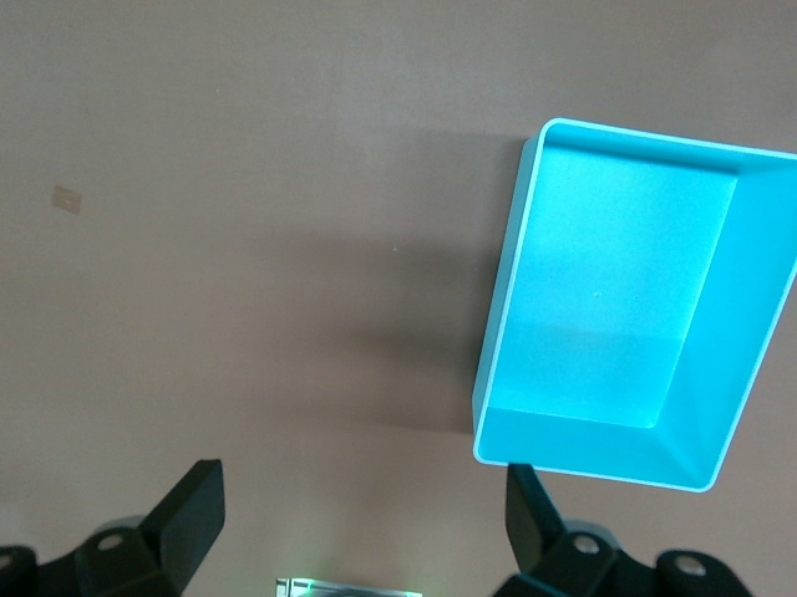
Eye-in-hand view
Could you tell me how far to the left or right the turquoise bin near (649, 258) is from the fingers?

10.9 in to the right.

Report the distance the turquoise bin near (649, 258) lies ahead of the fingertips along the gripper's heading.

13.8 in.

in gripper frame, up/down to the turquoise bin near (649, 258)?

2.5 in up.

